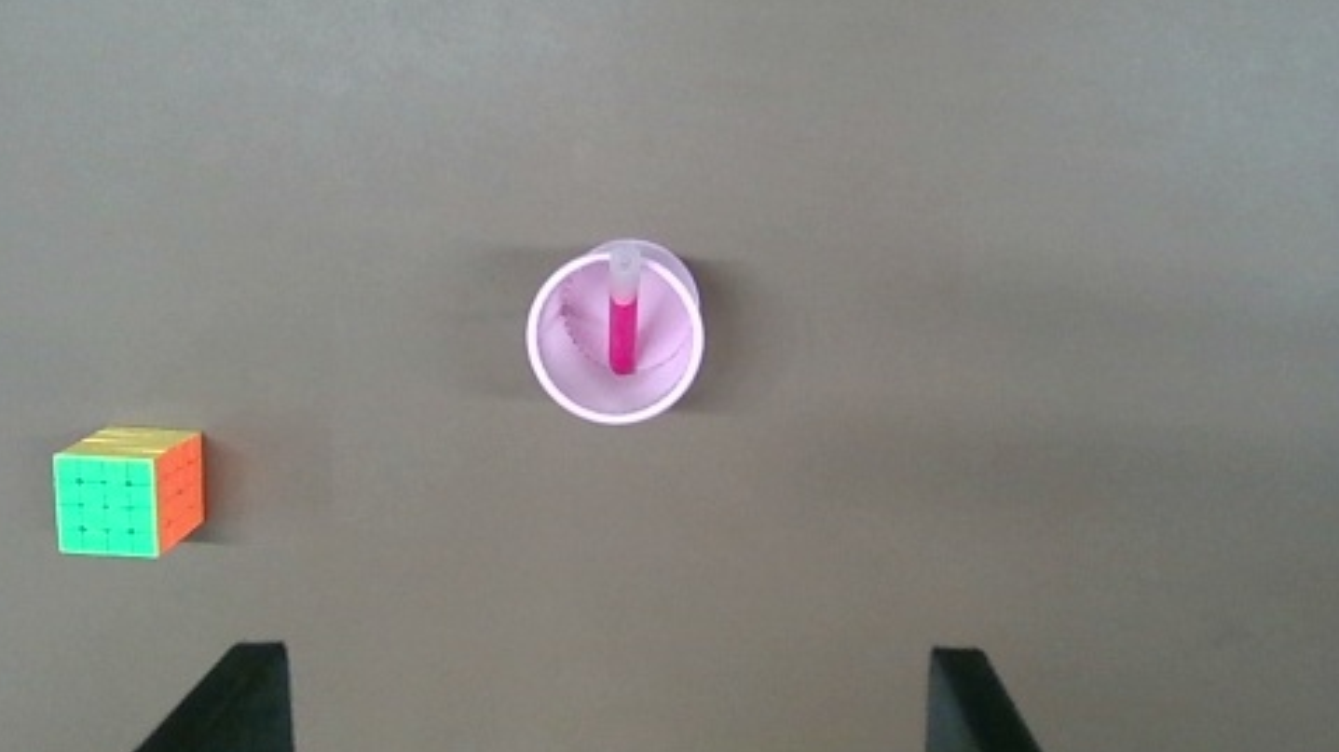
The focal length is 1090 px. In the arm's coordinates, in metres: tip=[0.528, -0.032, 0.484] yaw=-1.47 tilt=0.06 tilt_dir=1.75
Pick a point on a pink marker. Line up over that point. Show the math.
Pink marker: at (624, 258)
Going straight down, the gripper lands at: (703, 353)
Gap right in the picture ≈ -0.042 m
Gap up in the picture ≈ 0.050 m
Picture right, in the arm's axes = (cos(yaw), sin(yaw)) = (cos(-1.47), sin(-1.47)) = (0.101, -0.995)
Picture up, in the arm's axes = (-sin(yaw), cos(yaw)) = (0.995, 0.101)
Move = gap right × picture right + gap up × picture up = -0.042 × (0.101, -0.995) + 0.050 × (0.995, 0.101) = (0.046, 0.047) m
Goal = tip + move = (0.528, -0.032) + (0.046, 0.047) = (0.574, 0.015) m
Distance to move = √(0.046² + 0.047²) = 0.066 m
Lined up before the move (within 0.02 m)? 0.066 ≥ 0.02, so no
